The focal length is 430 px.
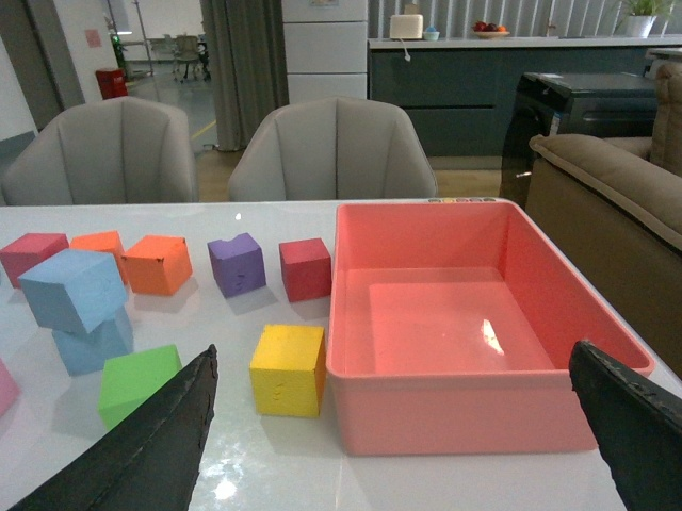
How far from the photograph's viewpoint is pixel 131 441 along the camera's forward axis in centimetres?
7.0

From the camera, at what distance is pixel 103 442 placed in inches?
2.76

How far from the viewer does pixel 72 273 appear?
0.401 meters

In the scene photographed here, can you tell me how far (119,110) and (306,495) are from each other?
1028 mm

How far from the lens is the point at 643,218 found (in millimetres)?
1065

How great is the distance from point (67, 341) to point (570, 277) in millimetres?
522

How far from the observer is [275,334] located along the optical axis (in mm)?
414

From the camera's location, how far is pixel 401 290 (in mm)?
589

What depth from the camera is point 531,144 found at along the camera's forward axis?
1.634 meters

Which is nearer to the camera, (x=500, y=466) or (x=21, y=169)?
(x=500, y=466)

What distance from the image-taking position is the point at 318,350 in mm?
395

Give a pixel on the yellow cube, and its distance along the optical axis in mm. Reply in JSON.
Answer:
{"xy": [288, 368], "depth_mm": 376}

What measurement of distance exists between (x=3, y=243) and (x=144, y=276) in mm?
369

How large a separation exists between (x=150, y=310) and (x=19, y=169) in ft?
2.475

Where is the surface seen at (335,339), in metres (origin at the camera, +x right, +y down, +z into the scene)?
(-0.006, 0.068, 0.368)

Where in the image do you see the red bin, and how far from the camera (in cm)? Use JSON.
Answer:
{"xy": [469, 410], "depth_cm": 33.2}

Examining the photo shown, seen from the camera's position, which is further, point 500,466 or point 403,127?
point 403,127

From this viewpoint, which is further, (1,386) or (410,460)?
(1,386)

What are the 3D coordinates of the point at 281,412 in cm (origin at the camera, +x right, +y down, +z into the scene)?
(-5.8, 14.7, 40.8)
